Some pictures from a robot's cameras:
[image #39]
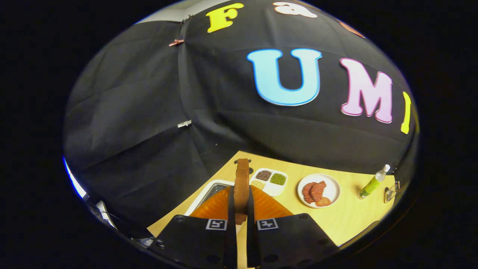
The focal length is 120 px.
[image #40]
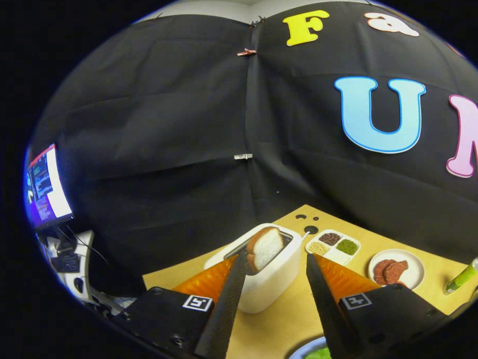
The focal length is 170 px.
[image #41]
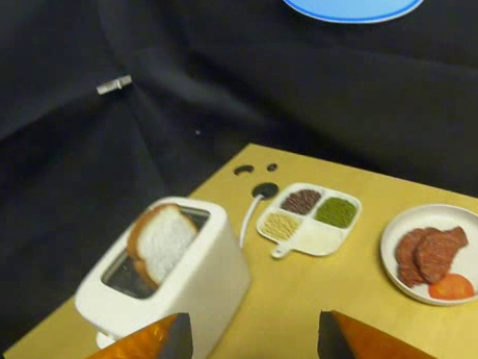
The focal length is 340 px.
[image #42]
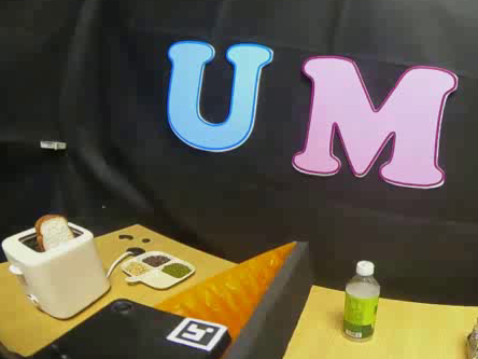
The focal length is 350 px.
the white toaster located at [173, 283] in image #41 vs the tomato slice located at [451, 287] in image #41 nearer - The white toaster
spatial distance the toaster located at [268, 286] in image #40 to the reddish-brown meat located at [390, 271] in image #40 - 35.0cm
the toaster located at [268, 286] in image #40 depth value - 25.8cm
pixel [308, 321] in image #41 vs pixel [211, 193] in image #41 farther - Pixel [211, 193] in image #41
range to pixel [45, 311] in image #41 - 82.8cm
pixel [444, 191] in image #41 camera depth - 57.8cm
